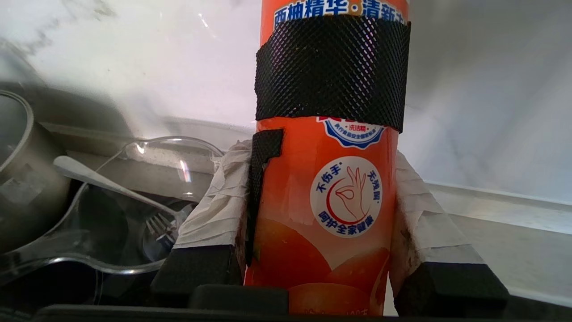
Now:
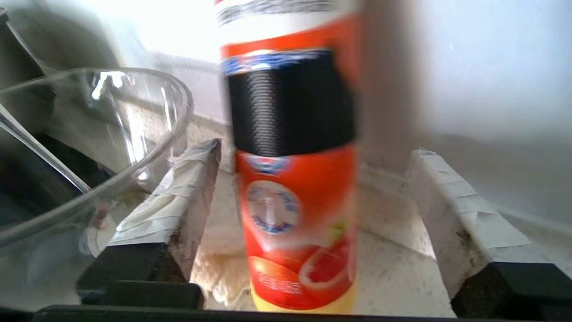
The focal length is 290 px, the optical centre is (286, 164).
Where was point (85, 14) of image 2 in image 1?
[95, 92]
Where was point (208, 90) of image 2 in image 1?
[209, 135]
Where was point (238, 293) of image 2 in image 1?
hidden
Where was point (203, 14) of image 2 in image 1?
[208, 101]
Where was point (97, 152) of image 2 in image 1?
[134, 184]
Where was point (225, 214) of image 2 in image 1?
hidden
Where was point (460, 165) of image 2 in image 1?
hidden
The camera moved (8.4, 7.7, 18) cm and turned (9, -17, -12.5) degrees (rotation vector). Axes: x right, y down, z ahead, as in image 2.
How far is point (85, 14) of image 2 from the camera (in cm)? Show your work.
Match in image 1: (95, 92)
Lens distortion: small
Corrected for the turn = (95, 92) rotated by (-9, 17, 12.5) degrees = (216, 120)
Shift in x = 216 - 85 = 131 px
Pixels from centre = 216 - 286 = -70 px
Depth = (focal length * move right - pixels from centre * move ahead) / shift = (290 * 8.4 - (-70) * 18) / 131 = (2436 - (-1260)) / 131 = 3696 / 131 = 28.2 cm
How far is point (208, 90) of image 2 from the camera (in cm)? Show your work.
Match in image 1: (209, 135)
Lens distortion: small
Corrected for the turn = (209, 135) rotated by (-9, 17, 12.5) degrees = (299, 175)
Shift in x = 299 - 208 = 91 px
Pixels from centre = 299 - 286 = 13 px
Depth = (focal length * move right - pixels from centre * move ahead) / shift = (290 * 8.4 - 13 * 18) / 91 = (2436 - 234) / 91 = 2202 / 91 = 24.2 cm
